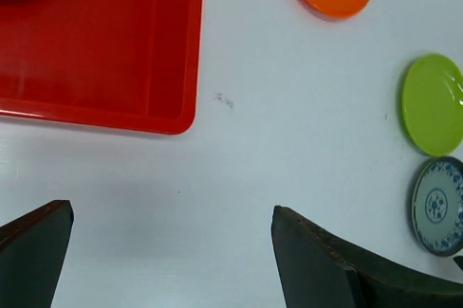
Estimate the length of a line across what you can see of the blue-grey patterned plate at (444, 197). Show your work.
Physical span ≈ 14.9 cm
Edges: (444, 157), (444, 256)
Span in pixels = 256 - 157 = 99 px
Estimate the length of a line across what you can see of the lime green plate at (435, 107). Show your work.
Physical span ≈ 15.1 cm
Edges: (435, 54), (435, 155)
Span in pixels = 155 - 54 = 101 px
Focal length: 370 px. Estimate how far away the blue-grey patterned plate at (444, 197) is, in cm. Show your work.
Depth = focal length * physical span / span in pixels = 370 * 14.9 / 99 = 55.7 cm
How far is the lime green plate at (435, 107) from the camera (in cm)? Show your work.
Depth = focal length * physical span / span in pixels = 370 * 15.1 / 101 = 55.3 cm
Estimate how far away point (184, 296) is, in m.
0.398
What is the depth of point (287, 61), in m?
0.450
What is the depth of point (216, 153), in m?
0.412
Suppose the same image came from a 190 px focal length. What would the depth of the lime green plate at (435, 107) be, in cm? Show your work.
Depth = focal length * physical span / span in pixels = 190 * 15.1 / 101 = 28.4 cm
